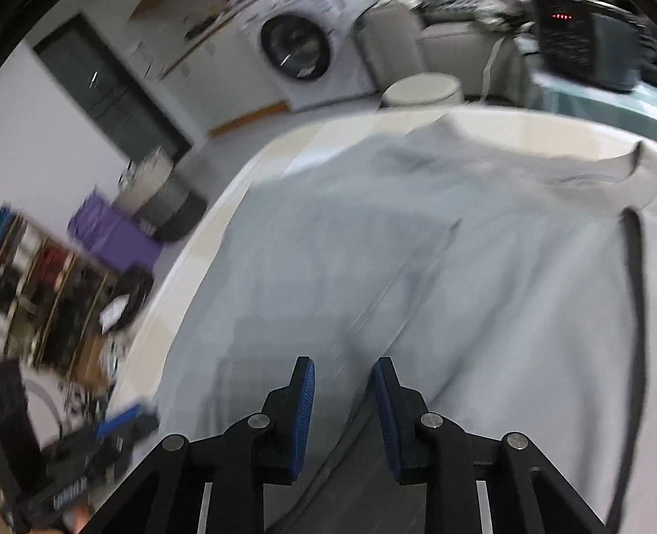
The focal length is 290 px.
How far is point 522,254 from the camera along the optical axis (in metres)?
0.138

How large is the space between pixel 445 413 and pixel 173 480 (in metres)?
0.114

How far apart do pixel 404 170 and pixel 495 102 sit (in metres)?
1.305

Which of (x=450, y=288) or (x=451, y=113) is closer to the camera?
(x=450, y=288)

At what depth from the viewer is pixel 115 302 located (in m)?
0.796

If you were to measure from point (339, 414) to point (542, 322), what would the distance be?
4.65 inches

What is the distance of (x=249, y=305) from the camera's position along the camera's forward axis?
0.207 metres

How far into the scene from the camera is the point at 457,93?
0.937 m

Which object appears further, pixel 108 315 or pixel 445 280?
pixel 108 315

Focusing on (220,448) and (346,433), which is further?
(346,433)

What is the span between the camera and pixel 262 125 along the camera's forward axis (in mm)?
2121

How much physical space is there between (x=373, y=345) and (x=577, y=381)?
0.113 m

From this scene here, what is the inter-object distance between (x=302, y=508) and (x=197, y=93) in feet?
9.890

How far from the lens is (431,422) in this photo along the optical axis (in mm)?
73

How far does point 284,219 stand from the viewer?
23.7 cm

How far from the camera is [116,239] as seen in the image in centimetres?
132.5

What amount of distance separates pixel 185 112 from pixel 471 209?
323.7 cm

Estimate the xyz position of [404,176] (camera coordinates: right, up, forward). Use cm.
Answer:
(5.9, 7.3, 21.2)

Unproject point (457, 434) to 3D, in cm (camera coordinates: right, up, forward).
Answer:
(3.8, -4.8, 6.6)

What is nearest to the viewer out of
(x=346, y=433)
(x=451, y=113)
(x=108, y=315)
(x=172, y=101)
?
(x=346, y=433)

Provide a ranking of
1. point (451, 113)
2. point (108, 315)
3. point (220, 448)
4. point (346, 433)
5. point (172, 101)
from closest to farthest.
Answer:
point (220, 448) < point (346, 433) < point (451, 113) < point (108, 315) < point (172, 101)

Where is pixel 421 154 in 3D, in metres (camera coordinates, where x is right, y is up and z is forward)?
(0.075, 0.094, 0.214)

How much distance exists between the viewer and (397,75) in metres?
1.203
